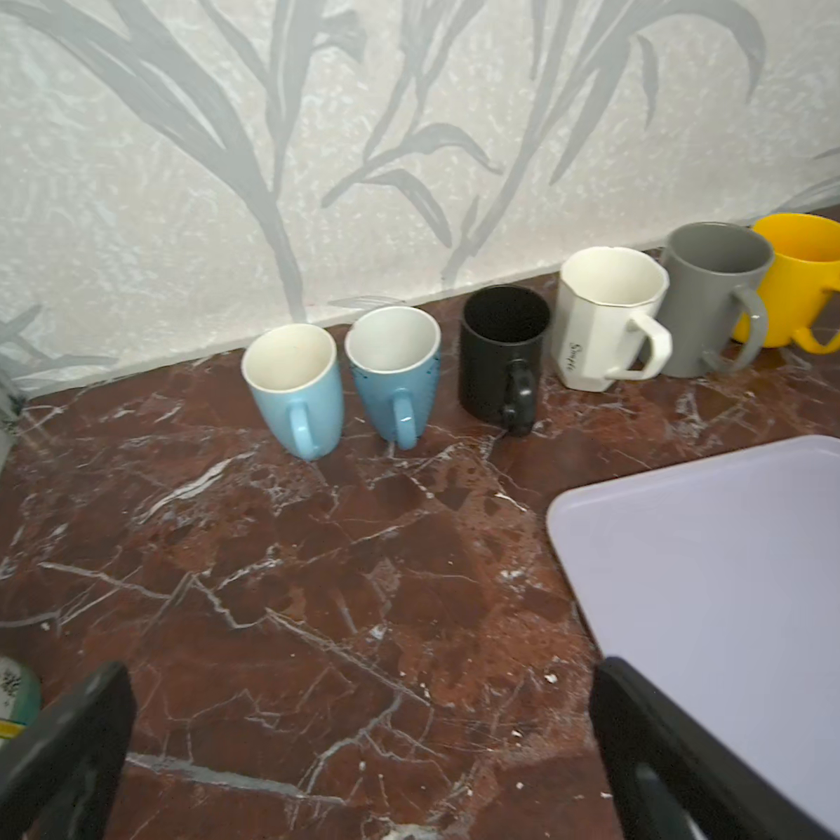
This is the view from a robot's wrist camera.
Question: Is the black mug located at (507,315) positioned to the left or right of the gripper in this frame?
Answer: right

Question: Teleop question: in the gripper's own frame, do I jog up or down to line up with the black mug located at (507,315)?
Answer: down

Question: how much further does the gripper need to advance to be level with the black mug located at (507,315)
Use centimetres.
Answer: 38.4

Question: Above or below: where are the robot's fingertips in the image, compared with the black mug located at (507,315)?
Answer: below

